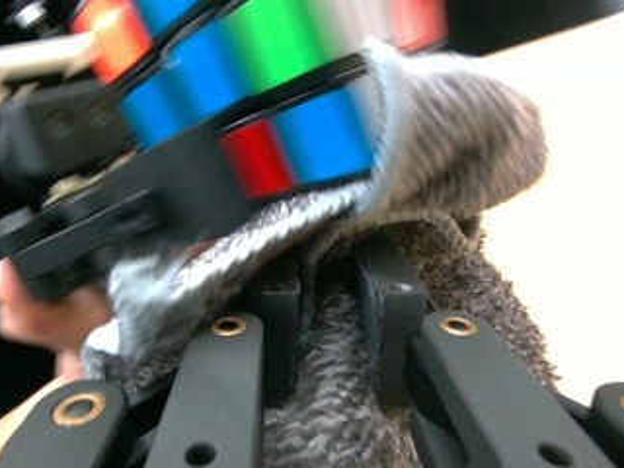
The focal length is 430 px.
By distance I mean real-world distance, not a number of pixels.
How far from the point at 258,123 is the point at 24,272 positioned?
0.082 m

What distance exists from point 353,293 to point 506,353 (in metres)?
0.033

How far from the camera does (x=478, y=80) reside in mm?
95

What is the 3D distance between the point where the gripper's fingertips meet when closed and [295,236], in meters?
0.019

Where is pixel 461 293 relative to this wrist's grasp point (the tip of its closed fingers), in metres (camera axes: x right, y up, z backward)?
(0.037, -0.009, 0.000)

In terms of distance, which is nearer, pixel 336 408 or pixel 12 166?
pixel 336 408

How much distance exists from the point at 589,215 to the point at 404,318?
238 millimetres

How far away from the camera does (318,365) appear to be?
0.271ft

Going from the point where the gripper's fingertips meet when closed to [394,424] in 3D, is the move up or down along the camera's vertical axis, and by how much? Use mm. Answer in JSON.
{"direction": "down", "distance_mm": 30}

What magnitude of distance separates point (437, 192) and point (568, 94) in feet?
1.195

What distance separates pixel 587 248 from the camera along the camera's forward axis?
24.2 cm

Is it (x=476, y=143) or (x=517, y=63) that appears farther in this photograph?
(x=517, y=63)

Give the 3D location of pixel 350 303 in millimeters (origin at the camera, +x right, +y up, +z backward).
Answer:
(8, -15, -90)

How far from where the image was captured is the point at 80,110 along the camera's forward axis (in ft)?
0.519

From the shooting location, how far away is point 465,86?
93 mm

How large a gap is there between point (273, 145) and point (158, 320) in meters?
0.046

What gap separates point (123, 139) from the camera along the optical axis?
0.573 feet

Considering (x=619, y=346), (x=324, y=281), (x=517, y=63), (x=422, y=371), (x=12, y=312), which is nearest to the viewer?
(x=422, y=371)

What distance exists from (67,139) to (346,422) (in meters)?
0.145

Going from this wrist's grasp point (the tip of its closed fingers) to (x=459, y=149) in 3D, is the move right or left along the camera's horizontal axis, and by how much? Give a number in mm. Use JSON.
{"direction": "right", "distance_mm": 32}

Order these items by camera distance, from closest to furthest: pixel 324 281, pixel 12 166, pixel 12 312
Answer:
pixel 324 281
pixel 12 312
pixel 12 166

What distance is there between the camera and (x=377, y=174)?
92 mm

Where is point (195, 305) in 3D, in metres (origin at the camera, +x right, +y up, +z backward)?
(-0.024, -0.014, -0.084)

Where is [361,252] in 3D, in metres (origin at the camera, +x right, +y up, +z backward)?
(0.010, -0.004, -0.088)

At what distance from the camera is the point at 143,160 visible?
0.097 metres

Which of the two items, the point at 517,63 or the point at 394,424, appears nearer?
the point at 394,424

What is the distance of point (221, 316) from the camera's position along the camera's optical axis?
74 millimetres
